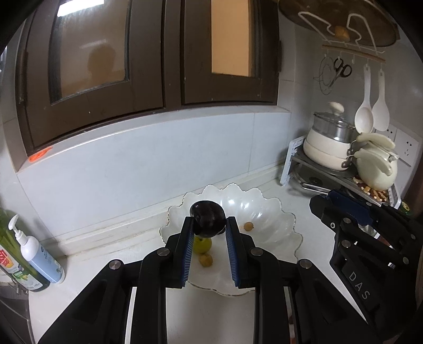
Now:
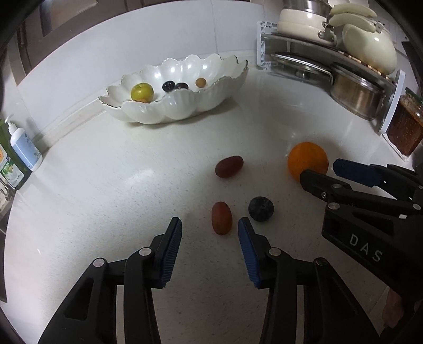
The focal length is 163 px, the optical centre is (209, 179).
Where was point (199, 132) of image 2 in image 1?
hidden
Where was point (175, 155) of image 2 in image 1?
hidden
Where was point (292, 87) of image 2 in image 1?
[311, 213]
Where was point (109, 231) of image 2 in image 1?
out of view
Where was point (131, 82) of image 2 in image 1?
[177, 217]
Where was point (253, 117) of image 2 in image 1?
hidden
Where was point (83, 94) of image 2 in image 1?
[112, 213]
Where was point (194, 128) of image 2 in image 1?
hidden
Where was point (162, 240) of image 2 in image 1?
on the gripper
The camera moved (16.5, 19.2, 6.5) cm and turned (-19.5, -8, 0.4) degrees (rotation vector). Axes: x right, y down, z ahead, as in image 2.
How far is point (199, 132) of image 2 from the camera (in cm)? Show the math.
Same point in image 1: hidden, so can't triangulate
Estimated depth: about 22.3 cm
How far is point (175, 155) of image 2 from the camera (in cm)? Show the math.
Same point in image 1: hidden, so can't triangulate
Estimated depth: about 19.9 cm
